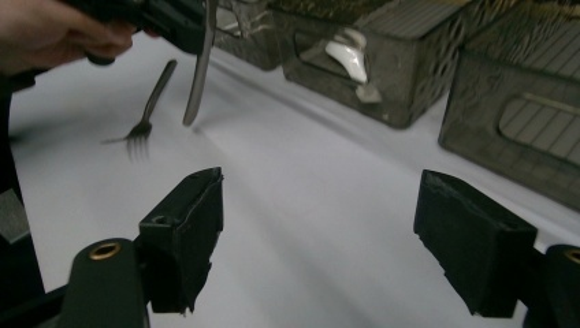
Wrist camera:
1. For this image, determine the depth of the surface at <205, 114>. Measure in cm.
30.6 centimetres
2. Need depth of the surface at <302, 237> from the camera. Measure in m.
0.192 metres
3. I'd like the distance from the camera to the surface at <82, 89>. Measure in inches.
15.8 inches
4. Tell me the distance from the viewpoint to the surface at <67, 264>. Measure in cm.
21.5 centimetres
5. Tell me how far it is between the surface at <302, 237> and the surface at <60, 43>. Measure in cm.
25.8 centimetres
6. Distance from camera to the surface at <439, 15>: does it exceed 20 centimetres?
yes
